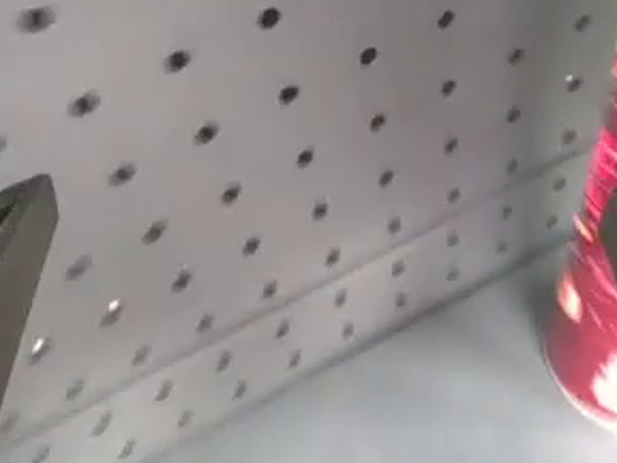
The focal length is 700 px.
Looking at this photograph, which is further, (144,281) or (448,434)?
(448,434)

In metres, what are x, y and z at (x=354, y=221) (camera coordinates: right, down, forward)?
(0.016, -0.003, 0.240)

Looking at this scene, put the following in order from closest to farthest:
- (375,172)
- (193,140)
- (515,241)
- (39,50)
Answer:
(39,50) < (193,140) < (375,172) < (515,241)

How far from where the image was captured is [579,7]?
22.1 centimetres

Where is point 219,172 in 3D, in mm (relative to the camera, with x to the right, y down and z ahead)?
(-25, -17, 199)

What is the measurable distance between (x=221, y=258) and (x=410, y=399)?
10.7cm

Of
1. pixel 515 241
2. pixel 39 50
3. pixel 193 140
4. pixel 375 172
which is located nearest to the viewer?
pixel 39 50

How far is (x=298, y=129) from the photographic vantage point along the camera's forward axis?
0.659ft

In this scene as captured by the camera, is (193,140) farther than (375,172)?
No

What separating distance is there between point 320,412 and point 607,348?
112 millimetres

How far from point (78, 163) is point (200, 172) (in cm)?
3.5

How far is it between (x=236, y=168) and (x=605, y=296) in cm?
11.6

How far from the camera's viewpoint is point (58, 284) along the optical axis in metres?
0.198

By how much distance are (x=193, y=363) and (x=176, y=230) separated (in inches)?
2.63

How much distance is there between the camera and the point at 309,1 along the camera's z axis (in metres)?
0.174

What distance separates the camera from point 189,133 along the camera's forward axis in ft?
0.605

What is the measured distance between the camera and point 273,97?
0.189m

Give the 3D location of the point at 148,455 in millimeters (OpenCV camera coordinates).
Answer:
(-64, 90, 277)

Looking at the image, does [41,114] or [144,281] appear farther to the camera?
[144,281]

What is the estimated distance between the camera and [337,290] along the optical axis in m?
0.263

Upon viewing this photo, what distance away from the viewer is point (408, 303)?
0.956ft

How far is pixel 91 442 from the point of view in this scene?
25.5 centimetres

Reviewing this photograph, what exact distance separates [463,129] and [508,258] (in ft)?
0.296
